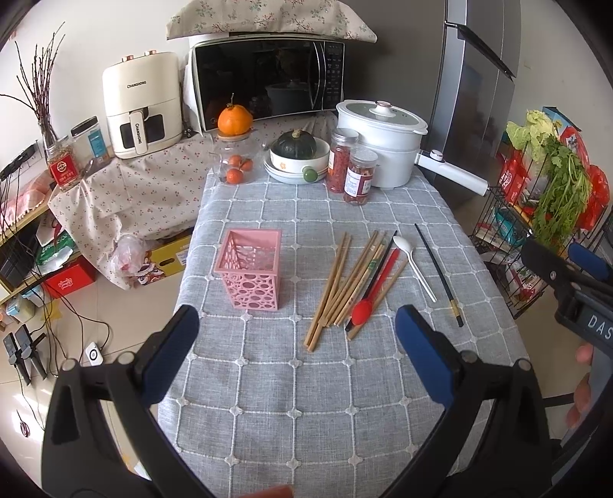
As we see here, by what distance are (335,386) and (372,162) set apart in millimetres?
392

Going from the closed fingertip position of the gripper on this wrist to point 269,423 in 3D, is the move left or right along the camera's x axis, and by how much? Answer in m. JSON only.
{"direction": "left", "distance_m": 0.031}

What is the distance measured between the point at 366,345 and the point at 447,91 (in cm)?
68.8

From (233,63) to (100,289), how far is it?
887 millimetres

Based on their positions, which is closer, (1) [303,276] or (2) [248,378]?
(2) [248,378]

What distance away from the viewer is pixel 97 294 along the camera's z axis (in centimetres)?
64.5

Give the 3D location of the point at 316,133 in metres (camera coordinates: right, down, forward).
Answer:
(0.068, -0.365, 0.743)

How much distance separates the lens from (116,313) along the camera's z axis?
0.61 meters

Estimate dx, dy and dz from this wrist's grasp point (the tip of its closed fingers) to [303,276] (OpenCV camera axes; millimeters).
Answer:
(12, 22, 245)

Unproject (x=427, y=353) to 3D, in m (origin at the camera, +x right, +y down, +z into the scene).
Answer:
(0.051, 0.043, 0.073)

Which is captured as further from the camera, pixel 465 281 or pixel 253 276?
pixel 465 281

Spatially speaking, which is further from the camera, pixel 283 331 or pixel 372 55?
pixel 372 55

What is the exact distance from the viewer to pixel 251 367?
268 mm

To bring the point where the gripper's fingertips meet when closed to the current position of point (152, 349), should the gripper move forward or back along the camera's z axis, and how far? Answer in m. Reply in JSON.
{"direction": "back", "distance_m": 0.062}

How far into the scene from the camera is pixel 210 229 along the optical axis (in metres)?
0.44

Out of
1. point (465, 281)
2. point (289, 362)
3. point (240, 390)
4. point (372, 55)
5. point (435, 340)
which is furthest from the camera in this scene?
point (372, 55)

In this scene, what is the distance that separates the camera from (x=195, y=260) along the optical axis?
389 mm

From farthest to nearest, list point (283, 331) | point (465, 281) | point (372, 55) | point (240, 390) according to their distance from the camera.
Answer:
point (372, 55) → point (465, 281) → point (283, 331) → point (240, 390)

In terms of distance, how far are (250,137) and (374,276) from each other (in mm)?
412

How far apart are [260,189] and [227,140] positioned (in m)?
0.14

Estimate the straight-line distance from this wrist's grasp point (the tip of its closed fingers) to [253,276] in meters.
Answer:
0.15

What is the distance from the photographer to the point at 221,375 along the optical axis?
0.26 m

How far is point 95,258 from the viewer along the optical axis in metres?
0.58

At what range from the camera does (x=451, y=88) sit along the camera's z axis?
451 millimetres

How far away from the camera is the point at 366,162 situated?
0.42 m

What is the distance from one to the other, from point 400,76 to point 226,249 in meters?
0.76

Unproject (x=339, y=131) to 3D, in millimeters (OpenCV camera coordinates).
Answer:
(92, -233, 455)
